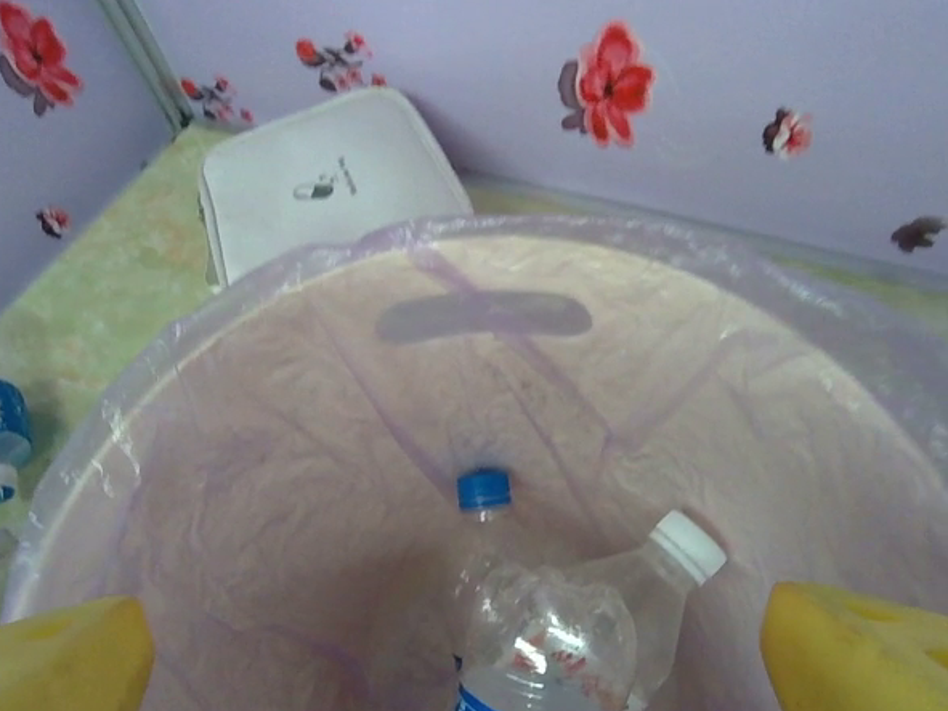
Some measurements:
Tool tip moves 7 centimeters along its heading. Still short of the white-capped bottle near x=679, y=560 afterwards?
Yes
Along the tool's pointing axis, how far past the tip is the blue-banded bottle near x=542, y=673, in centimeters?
9.4 centimeters
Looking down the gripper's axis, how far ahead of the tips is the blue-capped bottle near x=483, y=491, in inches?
8.8 inches
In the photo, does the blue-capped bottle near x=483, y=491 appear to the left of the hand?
No
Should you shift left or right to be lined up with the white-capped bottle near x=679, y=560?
Right
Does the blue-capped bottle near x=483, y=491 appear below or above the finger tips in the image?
Above
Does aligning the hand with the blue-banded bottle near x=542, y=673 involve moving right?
Yes
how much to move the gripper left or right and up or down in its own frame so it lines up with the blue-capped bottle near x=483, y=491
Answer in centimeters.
Right by 2.1 centimeters; down by 13.5 centimeters
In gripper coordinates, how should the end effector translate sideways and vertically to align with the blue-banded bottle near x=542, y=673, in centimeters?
Right by 3.5 centimeters; down by 12.4 centimeters
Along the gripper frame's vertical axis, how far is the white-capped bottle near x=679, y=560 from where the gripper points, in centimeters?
Down by 12.3 centimeters
